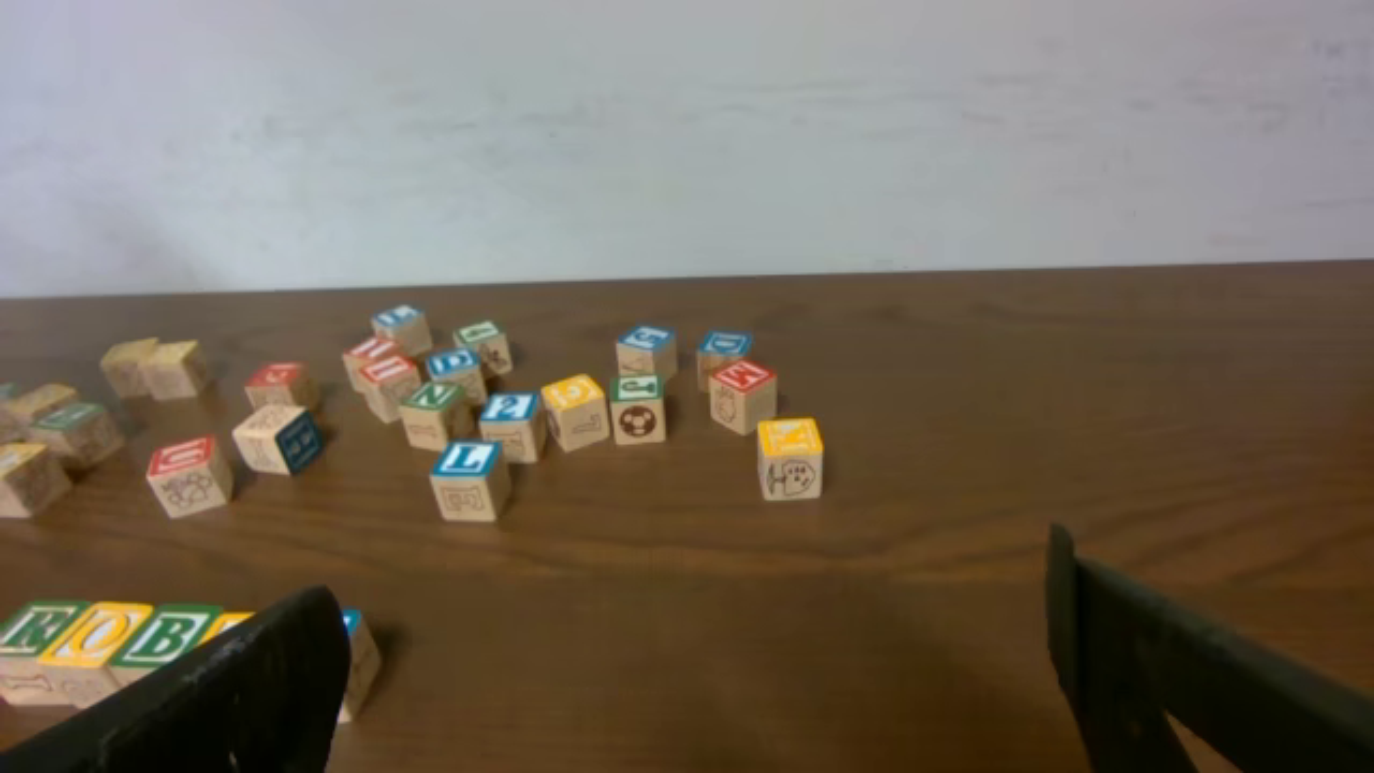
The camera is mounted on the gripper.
Left/right direction to push the cube at (469,475) to the green block at (39,621): left.
Along the image's vertical axis, the green block at (39,621) is displaced from the cube at (469,475) in this direction: down.
